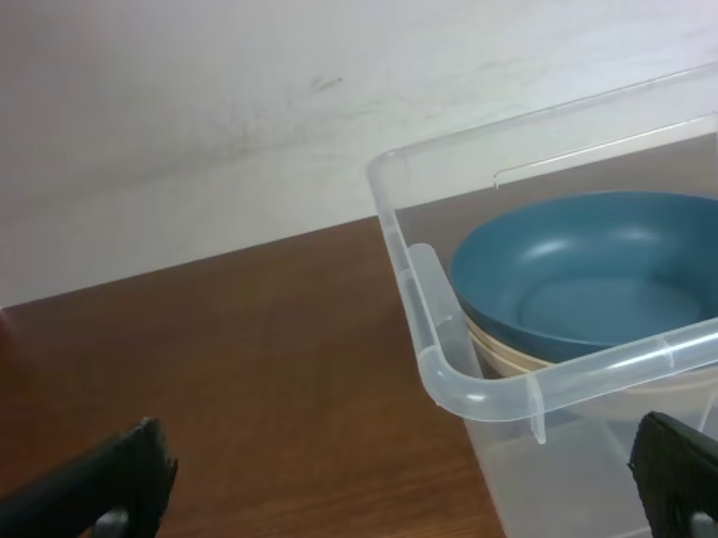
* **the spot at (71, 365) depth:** 51.4 cm
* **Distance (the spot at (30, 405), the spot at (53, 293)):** 26.5 cm
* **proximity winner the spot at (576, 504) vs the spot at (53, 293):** the spot at (576, 504)
